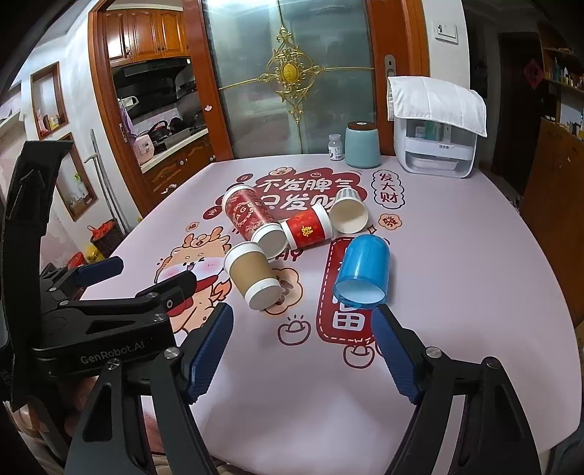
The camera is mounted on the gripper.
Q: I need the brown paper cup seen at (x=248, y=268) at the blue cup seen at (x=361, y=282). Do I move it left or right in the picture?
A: right
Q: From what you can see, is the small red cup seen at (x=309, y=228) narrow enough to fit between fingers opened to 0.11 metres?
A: yes
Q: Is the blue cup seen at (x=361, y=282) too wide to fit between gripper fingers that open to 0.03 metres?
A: yes
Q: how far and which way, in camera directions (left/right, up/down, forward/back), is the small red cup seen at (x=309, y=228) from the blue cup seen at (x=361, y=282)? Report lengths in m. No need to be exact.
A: left 0.06, up 0.08 and forward 0.10
